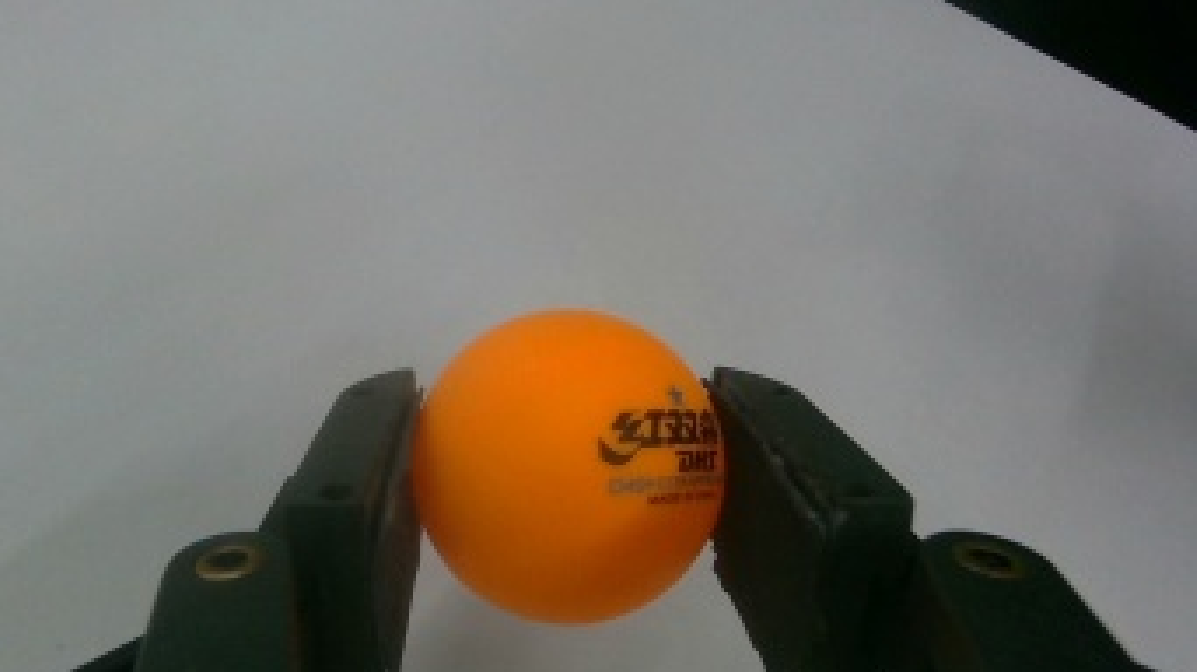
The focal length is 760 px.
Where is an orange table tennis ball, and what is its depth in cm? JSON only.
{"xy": [568, 463], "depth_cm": 7.0}
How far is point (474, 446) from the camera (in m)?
0.07
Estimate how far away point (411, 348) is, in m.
0.18
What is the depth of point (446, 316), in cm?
18.7
